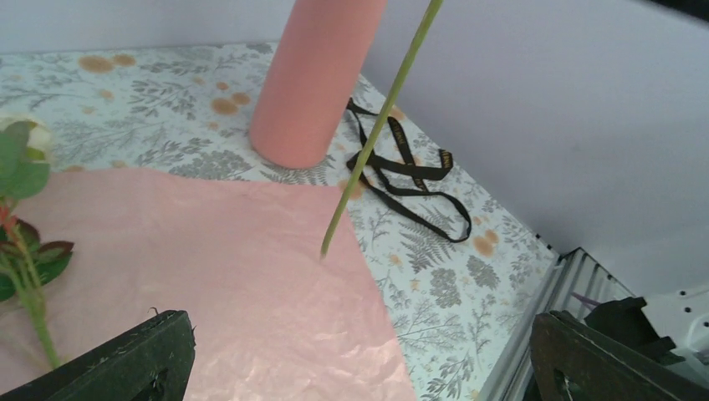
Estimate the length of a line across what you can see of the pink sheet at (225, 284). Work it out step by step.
Actual size ~ 33.6 cm
Edge pixels: (48, 284), (374, 284)
Size in the image = 374 - 48 = 326 px
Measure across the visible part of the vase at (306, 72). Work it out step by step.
Actual size ~ 10.7 cm
Edge pixels: (273, 59), (352, 90)
Size in the image = sqrt((352 - 273)**2 + (90 - 59)**2) = 85 px
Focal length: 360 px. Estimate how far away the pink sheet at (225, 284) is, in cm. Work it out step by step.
Depth = focal length * actual size / size in the image = 360 * 33.6 / 326 = 37.1 cm
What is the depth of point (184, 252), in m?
0.392
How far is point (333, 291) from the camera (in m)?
0.438
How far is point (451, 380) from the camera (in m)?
0.430
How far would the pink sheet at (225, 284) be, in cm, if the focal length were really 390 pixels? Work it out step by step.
Depth = focal length * actual size / size in the image = 390 * 33.6 / 326 = 40.2 cm
